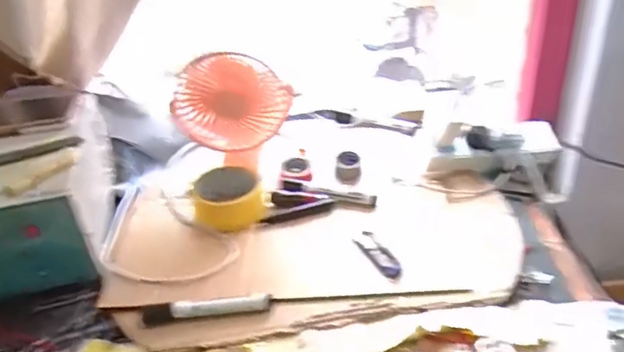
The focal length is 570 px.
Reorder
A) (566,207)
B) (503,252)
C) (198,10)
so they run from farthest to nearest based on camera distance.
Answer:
(198,10), (566,207), (503,252)

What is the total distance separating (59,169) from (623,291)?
127.0cm

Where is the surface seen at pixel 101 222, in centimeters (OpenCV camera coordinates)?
(-26.5, 5.8, 71.3)

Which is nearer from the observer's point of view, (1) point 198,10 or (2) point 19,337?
(2) point 19,337

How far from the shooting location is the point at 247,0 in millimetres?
2461

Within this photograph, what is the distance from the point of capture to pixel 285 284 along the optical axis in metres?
0.584

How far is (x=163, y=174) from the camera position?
0.798 meters

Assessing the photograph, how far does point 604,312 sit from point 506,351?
0.126 m

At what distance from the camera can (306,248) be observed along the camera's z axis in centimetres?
63.5

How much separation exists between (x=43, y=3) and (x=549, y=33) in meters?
0.880

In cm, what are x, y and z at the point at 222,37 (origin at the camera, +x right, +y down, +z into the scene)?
(-38.4, -59.1, 241.7)

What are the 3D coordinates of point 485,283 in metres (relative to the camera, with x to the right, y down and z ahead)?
(0.177, 0.109, 0.575)

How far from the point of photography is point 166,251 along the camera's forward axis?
678mm

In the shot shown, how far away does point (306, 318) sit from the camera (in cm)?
55.8

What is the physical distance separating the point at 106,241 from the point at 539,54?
2.796 feet

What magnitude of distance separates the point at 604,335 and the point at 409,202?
0.272m

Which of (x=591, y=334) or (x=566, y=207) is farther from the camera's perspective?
(x=566, y=207)

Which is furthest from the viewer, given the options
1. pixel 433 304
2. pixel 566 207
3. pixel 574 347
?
pixel 566 207

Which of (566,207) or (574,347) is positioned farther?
(566,207)

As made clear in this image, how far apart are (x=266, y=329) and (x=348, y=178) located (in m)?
0.279

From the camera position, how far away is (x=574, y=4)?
1.034 m

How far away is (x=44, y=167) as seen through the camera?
23.91 inches

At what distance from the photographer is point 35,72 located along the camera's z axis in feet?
2.954
